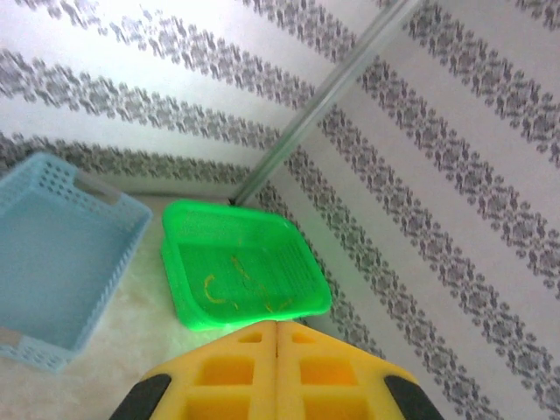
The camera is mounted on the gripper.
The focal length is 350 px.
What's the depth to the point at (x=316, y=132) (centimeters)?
84.5cm.
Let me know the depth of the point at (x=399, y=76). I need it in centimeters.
71.0cm.
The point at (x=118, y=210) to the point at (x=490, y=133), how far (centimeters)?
68.1cm.
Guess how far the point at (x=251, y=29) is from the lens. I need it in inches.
23.1in.
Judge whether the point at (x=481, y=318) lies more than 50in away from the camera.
No.
